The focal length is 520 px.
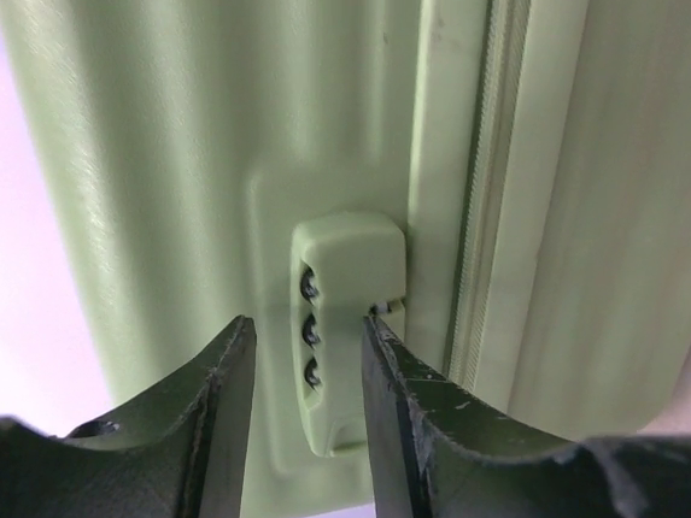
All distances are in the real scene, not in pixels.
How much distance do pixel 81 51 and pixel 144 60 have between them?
1.4 centimetres

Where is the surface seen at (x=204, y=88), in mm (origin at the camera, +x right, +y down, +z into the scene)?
(-35, -42, 127)

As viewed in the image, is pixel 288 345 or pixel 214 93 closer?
pixel 214 93

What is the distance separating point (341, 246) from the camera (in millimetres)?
143

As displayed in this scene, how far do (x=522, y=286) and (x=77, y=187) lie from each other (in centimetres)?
13.6

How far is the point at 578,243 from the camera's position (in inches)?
6.92

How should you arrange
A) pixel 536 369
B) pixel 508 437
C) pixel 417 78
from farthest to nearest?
pixel 536 369 > pixel 417 78 > pixel 508 437

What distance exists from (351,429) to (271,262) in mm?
63

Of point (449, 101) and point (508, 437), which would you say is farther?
point (449, 101)

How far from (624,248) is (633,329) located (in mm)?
42

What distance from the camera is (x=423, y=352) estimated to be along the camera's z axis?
0.177 metres

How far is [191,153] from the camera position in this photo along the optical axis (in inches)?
5.24

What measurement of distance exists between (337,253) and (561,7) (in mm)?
82

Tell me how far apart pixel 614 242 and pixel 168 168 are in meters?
0.146

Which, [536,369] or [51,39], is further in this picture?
[536,369]

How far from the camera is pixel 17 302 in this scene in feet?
1.758

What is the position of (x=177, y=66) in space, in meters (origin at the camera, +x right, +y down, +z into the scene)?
(-0.041, -0.046, 0.123)

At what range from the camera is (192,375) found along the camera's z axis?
99 millimetres

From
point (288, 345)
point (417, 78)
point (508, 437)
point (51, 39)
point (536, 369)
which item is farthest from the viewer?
point (536, 369)

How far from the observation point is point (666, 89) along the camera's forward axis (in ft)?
0.527

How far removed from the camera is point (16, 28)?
114 mm

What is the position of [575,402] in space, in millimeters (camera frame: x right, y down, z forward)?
(92, 58, 215)

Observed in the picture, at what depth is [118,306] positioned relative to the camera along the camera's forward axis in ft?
0.481
